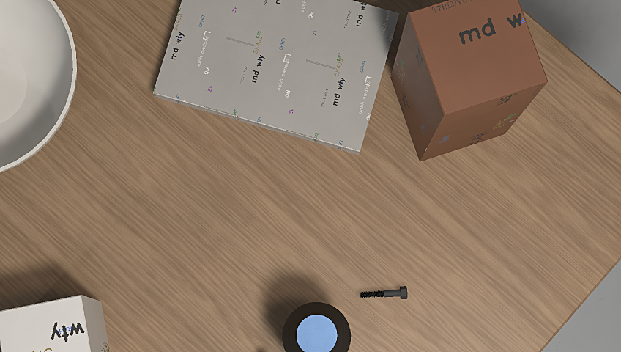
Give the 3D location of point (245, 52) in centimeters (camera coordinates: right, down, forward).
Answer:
(-5.5, -10.4, 108.3)

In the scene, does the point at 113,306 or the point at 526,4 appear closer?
the point at 113,306

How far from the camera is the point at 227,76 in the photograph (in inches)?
42.50

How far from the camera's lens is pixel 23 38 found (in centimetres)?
109.3

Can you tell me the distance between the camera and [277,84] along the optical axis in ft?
3.539

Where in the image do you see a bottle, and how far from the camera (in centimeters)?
[316, 329], 94.4 centimeters

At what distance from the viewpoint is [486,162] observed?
1086 mm

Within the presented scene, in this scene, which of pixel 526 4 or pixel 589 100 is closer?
pixel 589 100

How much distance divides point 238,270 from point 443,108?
0.889ft

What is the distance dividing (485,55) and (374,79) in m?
0.199

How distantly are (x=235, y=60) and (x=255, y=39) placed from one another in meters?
0.025

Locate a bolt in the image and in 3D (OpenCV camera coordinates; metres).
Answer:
(387, 293), at (0.063, 0.097, 1.062)

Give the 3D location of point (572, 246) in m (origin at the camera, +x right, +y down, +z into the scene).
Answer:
(0.220, 0.059, 1.075)

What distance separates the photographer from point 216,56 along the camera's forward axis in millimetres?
1082

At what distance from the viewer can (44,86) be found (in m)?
1.087

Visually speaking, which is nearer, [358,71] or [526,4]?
[358,71]

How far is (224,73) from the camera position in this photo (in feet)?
3.543

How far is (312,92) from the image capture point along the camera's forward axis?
42.43 inches

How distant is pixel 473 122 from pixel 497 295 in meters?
0.177
